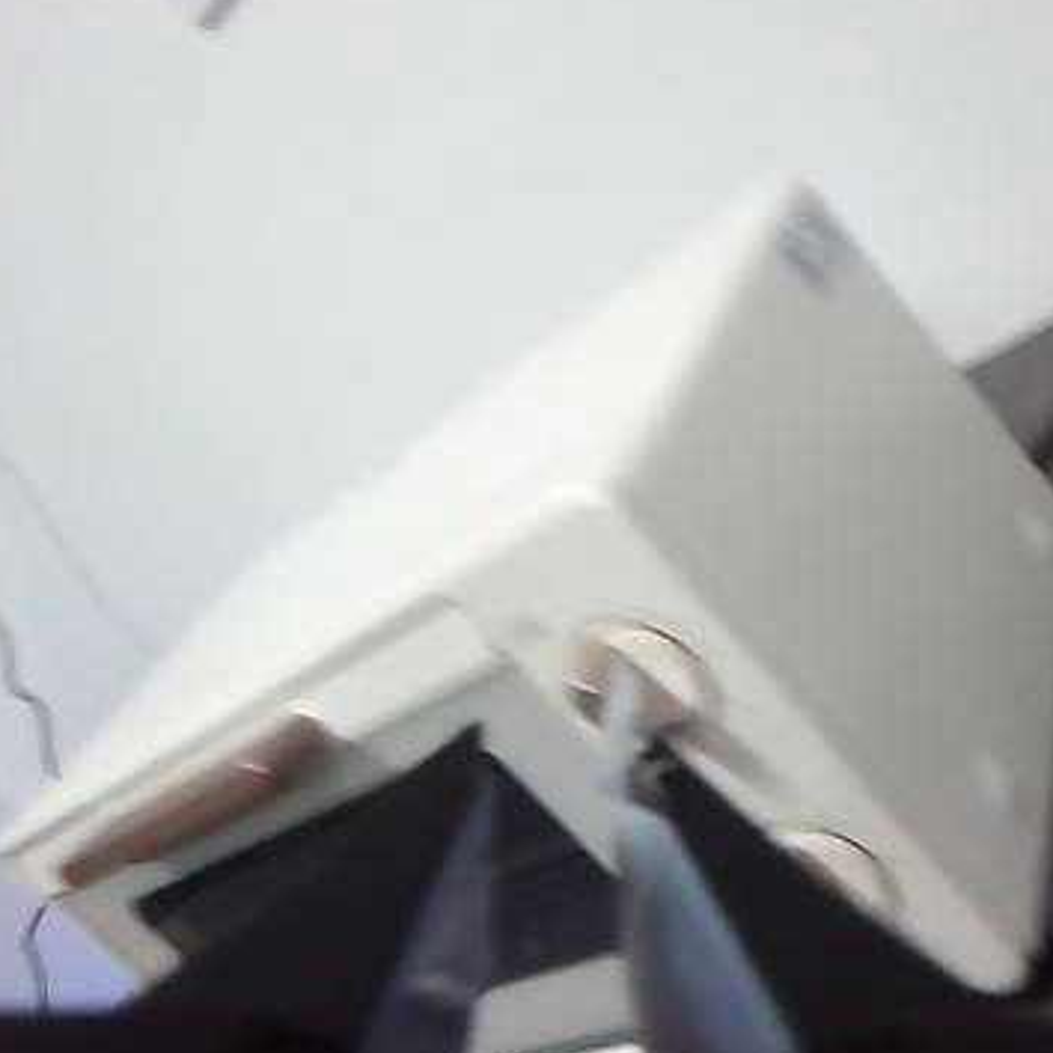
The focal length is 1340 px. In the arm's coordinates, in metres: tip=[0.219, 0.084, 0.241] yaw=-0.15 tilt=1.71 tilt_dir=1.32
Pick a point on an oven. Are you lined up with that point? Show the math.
Oven: pixel (777, 563)
Where the gripper would land, going straight down: below the picture
Gap right in the picture ≈ 0.026 m
Gap up in the picture ≈ 0.217 m
Picture right, in the arm's axes = (cos(yaw), sin(yaw)) = (cos(-0.15), sin(-0.15)) = (0.989, -0.149)
Picture up, in the arm's axes = (-sin(yaw), cos(yaw)) = (0.149, 0.989)
Move = gap right × picture right + gap up × picture up = 0.026 × (0.989, -0.149) + 0.217 × (0.149, 0.989) = (0.058, 0.211) m
Goal = tip + move = (0.219, 0.084) + (0.058, 0.211) = (0.277, 0.295) m
Distance to move = √(0.058² + 0.211²) = 0.219 m
Lined up (within 0.02 m)? 0.219 ≥ 0.02, so no
